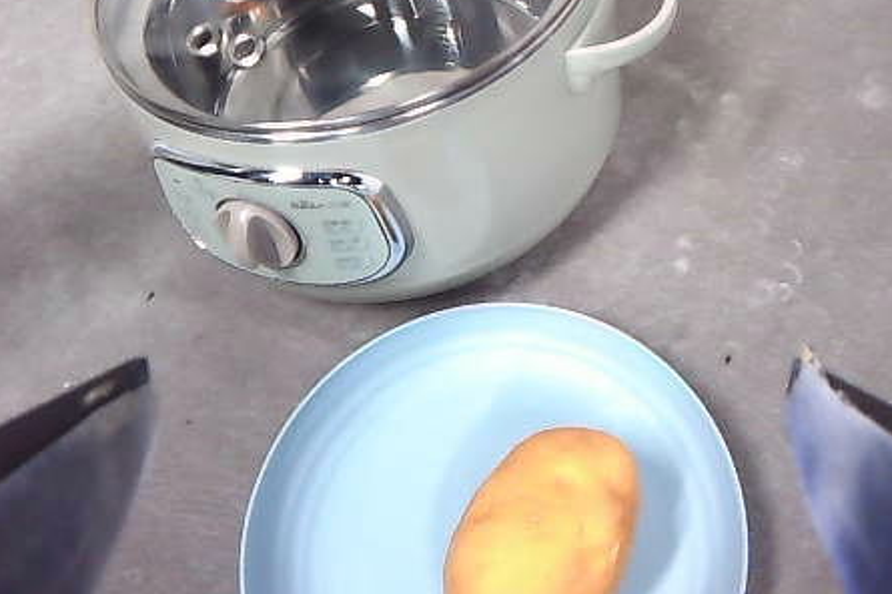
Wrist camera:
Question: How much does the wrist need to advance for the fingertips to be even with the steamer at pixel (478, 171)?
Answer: approximately 24.9cm

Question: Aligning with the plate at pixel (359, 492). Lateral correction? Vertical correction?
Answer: 5.0cm left / 18.6cm down

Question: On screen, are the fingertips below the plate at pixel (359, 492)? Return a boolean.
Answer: false

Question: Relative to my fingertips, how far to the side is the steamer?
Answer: 0.2cm right

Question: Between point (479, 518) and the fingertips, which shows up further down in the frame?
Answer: point (479, 518)

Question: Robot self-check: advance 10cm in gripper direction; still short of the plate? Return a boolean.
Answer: true

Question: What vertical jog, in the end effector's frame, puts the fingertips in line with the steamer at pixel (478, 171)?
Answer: 5.2cm down

